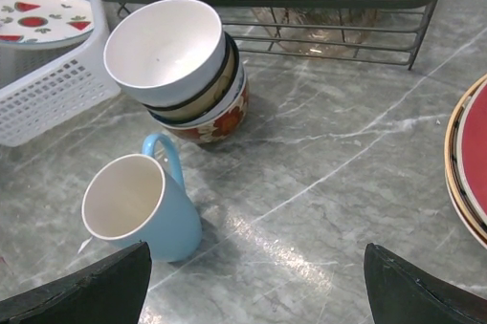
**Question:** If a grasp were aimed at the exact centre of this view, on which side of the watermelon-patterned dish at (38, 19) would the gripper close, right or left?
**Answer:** right

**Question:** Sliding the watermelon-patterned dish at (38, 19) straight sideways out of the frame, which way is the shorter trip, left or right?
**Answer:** left

